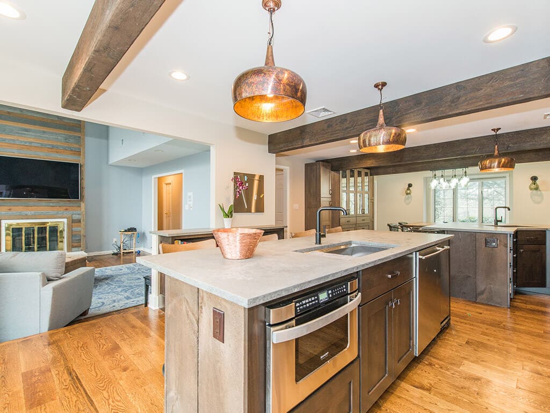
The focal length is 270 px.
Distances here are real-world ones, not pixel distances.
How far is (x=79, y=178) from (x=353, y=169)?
21.5ft

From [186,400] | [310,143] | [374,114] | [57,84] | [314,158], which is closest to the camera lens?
[186,400]

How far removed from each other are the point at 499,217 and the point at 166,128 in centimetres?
800

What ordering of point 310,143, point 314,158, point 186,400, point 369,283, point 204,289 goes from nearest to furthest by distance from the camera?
point 204,289 < point 186,400 < point 369,283 < point 310,143 < point 314,158

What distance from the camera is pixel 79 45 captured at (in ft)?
6.62

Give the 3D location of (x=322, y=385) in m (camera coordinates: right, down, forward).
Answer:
(0.22, 0.81, 1.24)

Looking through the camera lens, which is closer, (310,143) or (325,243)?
(325,243)

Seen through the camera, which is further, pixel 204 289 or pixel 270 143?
pixel 270 143

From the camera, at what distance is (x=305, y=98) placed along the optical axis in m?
1.44

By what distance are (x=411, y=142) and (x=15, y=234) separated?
26.2 feet

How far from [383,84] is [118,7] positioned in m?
2.30

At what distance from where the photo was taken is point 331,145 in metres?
5.09

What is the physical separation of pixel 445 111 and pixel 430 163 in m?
4.33

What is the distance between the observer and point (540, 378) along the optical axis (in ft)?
6.36

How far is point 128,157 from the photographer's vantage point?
606 centimetres

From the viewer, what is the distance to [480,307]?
3336mm

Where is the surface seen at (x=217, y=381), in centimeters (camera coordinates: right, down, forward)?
(-23, 70, 110)

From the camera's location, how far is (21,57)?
2316 mm

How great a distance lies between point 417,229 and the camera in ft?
15.8

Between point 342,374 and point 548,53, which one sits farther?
point 548,53

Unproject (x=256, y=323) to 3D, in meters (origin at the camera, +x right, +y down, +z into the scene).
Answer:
(-0.07, 0.43, 1.00)

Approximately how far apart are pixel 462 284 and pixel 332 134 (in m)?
2.62

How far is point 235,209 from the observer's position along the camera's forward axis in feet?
13.6
